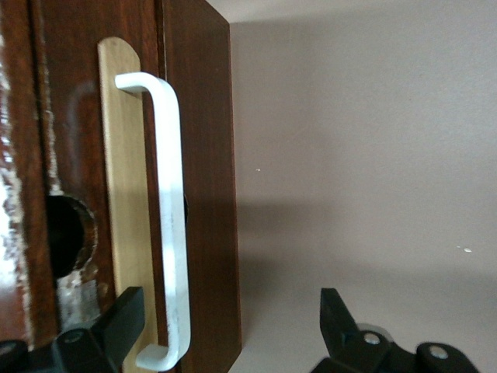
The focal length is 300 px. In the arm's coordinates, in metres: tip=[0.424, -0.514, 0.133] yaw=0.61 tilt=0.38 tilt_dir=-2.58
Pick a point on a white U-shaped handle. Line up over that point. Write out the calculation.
White U-shaped handle: at (172, 209)
Where the gripper would land: (294, 242)
Gap right in the picture ~ -0.027 m
Gap up in the picture ~ 0.052 m
Picture right, in the arm's axes = (cos(yaw), sin(yaw)) = (cos(0.61), sin(0.61)) = (0.820, 0.573)
Picture up, in the arm's axes = (-sin(yaw), cos(yaw)) = (-0.573, 0.820)
Move = gap right * picture right + gap up * picture up = -0.027 * (0.820, 0.573) + 0.052 * (-0.573, 0.820) = (-0.052, 0.027) m
Goal = tip + move = (0.424, -0.514) + (-0.052, 0.027) = (0.372, -0.487) m
Distance to move = sqrt((-0.052)**2 + 0.027**2) = 0.059 m
Already lined up (within 0.02 m)? 0.059 >= 0.02, so no
